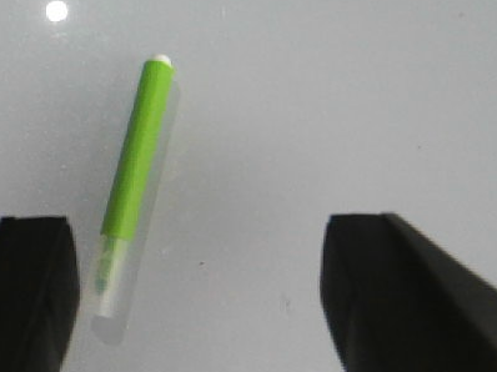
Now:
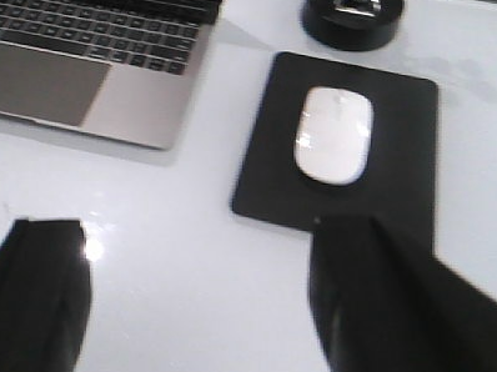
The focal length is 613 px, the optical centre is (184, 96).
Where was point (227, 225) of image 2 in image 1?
out of view
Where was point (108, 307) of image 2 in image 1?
out of view
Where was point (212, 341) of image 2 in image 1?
[134, 13]
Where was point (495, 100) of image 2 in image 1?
out of view
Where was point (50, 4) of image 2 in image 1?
out of view
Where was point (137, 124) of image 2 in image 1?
out of view
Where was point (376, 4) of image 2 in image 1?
out of view
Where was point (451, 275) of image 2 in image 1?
on the gripper
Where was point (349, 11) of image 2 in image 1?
out of view
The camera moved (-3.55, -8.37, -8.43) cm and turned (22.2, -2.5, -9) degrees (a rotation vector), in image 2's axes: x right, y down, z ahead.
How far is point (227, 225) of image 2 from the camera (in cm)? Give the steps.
Same point in image 1: out of view, so can't triangulate
Depth ≈ 49.0 cm
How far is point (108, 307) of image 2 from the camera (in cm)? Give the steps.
Same point in image 1: out of view, so can't triangulate
Depth ≈ 44.1 cm
